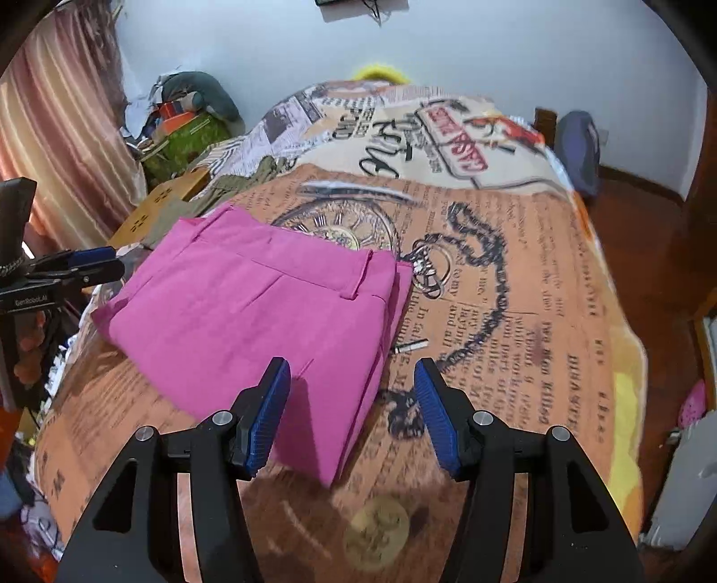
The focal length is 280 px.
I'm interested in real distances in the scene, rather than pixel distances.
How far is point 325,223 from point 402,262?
9.3 centimetres

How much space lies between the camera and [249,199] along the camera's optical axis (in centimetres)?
29.5

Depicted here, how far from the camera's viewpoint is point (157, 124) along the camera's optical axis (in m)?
1.129

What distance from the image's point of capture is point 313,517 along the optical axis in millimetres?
99

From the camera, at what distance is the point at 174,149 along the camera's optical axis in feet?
3.818

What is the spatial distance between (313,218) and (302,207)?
0.88 inches

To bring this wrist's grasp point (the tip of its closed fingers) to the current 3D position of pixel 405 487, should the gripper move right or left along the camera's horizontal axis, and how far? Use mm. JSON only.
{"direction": "right", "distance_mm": 27}

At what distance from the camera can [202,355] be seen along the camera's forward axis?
0.151 meters

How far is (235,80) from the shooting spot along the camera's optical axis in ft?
3.874

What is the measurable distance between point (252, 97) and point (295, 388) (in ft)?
5.860

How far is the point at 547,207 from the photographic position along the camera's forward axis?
224mm

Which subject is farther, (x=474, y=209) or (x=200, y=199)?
(x=200, y=199)

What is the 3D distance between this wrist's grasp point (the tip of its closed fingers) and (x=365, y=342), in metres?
0.029

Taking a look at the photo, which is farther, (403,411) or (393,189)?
(393,189)

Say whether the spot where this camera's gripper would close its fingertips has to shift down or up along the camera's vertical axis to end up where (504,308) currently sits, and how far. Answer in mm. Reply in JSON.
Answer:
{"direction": "up", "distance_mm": 28}

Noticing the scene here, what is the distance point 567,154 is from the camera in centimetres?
83.5

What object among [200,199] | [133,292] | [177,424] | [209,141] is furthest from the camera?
[209,141]

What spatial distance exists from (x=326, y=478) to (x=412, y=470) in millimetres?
46

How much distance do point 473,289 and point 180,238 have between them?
0.895ft

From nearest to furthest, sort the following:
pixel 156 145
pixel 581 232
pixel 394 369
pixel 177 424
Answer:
pixel 177 424, pixel 394 369, pixel 581 232, pixel 156 145

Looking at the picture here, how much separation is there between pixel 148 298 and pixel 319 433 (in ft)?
0.577

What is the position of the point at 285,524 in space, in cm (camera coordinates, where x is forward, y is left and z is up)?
(9.4, 3.0, -10.5)

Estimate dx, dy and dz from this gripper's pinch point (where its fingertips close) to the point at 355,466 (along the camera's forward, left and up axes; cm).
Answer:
(-0.8, -0.1, -4.9)

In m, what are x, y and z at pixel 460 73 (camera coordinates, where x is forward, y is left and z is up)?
(0.929, -0.534, 1.078)

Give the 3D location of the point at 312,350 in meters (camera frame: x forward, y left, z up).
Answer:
(0.153, 0.021, -0.029)

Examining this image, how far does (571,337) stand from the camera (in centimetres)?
15.2

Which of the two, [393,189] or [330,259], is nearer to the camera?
[330,259]
